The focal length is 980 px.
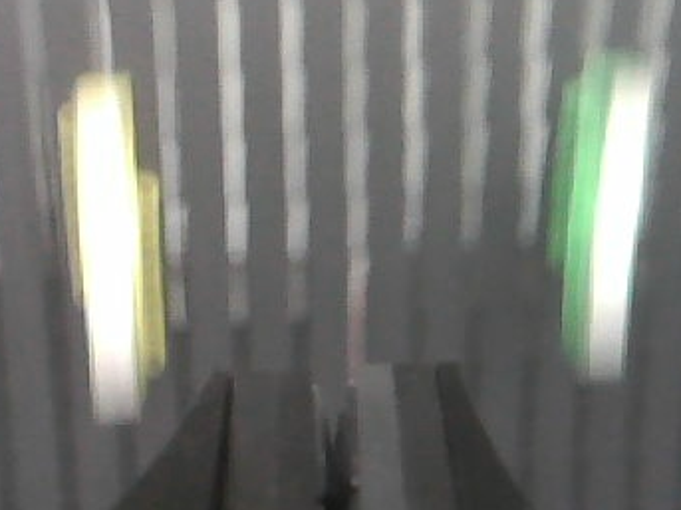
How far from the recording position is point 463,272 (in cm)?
27.2

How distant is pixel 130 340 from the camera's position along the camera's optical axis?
25.6cm

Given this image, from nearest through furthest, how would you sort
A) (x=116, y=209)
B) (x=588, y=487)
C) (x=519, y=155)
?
1. (x=116, y=209)
2. (x=519, y=155)
3. (x=588, y=487)

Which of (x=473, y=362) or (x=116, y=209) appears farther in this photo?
(x=473, y=362)

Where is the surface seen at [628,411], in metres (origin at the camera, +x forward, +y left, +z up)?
(0.291, -0.084, -0.045)

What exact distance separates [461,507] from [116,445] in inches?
7.66

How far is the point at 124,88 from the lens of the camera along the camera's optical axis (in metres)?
0.240

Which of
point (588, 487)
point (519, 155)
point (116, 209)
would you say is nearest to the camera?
point (116, 209)

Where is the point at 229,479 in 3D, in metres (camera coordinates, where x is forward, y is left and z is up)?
(0.091, 0.010, -0.020)

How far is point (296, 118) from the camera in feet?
0.821

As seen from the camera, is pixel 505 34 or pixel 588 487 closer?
pixel 505 34

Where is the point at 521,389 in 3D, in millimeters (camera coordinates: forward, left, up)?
(283, -51, -38)

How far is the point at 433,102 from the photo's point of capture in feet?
0.850

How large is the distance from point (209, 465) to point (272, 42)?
17.2 cm

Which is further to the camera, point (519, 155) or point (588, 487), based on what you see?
point (588, 487)

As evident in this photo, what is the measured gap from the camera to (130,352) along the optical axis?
0.845 feet

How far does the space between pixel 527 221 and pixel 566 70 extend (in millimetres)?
42

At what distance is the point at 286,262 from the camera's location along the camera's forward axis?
260 mm

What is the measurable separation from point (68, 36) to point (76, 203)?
41mm

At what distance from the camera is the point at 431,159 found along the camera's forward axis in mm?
263

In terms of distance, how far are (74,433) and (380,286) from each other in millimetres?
90

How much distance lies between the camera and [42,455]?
0.263 meters

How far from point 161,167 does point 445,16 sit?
0.084m
